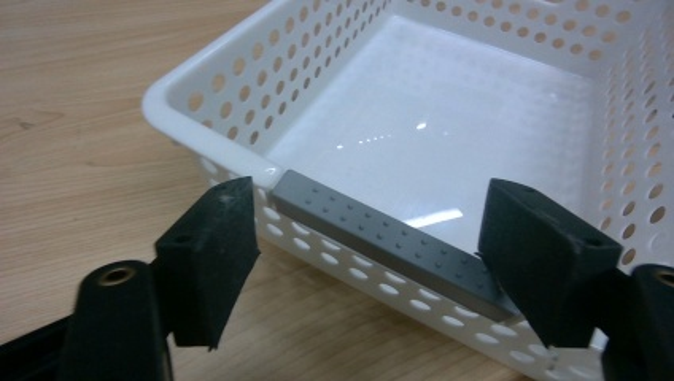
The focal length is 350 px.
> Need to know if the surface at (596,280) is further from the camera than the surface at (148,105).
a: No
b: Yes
a
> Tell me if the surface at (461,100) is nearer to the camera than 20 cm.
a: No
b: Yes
a
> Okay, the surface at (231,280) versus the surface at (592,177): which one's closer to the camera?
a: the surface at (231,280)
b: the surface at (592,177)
a
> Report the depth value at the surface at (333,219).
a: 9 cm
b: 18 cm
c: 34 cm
a
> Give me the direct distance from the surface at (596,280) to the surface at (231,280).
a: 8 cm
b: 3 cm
a
